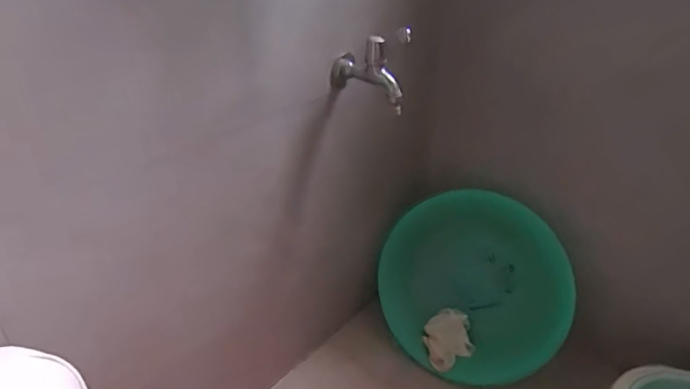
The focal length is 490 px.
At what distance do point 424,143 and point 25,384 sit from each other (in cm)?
76.9

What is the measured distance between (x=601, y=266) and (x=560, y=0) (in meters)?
0.543

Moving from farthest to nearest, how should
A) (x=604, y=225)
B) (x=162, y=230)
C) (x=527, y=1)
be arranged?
(x=604, y=225) > (x=527, y=1) > (x=162, y=230)

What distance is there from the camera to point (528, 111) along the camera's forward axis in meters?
0.953

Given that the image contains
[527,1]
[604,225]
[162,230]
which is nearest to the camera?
[162,230]

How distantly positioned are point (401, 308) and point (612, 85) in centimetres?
58.6

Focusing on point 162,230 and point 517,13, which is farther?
point 517,13

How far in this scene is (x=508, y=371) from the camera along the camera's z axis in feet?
3.015

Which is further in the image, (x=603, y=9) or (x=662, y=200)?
(x=662, y=200)

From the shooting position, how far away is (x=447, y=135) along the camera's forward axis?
3.187ft

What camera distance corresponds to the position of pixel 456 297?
997 mm

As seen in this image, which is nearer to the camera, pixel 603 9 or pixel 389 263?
pixel 603 9

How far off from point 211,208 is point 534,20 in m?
0.622

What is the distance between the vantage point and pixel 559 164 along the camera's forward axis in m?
1.000

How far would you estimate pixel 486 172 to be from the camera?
1.018 metres

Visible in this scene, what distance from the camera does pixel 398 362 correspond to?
0.980 meters

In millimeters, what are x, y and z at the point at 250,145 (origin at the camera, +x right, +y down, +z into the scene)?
(-120, -62, 624)

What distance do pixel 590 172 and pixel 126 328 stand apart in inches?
34.72

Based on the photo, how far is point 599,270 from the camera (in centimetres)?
102.5

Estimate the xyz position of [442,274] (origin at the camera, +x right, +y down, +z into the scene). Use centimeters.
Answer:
(19.8, 16.2, 100.8)

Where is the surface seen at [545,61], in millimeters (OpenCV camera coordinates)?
(361, -239, 891)

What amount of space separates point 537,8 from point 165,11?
2.007 feet

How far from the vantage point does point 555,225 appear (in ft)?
3.414
